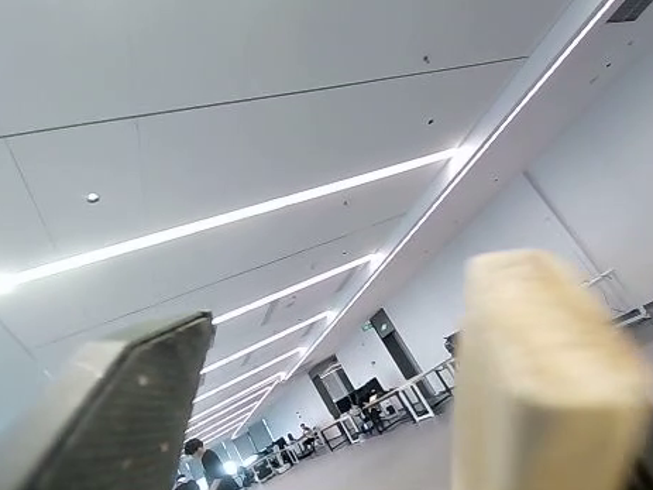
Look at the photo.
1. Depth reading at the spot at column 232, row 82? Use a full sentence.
The spot at column 232, row 82 is at a depth of 225 cm.
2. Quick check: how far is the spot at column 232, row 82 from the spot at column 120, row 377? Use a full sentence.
Between the spot at column 232, row 82 and the spot at column 120, row 377, the distance is 237 cm.
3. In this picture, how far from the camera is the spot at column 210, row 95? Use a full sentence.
Looking through the camera, the spot at column 210, row 95 is about 226 cm away.
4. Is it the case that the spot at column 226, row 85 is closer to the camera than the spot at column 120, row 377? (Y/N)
N
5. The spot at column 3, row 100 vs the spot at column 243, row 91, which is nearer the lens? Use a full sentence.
Between the spot at column 3, row 100 and the spot at column 243, row 91, the one that comes first in depth is the spot at column 3, row 100.
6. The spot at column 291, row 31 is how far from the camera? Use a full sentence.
The spot at column 291, row 31 appears at a camera distance of 217 cm.
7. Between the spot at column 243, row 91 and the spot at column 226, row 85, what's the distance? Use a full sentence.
Between the spot at column 243, row 91 and the spot at column 226, row 85, the distance is 10 cm.
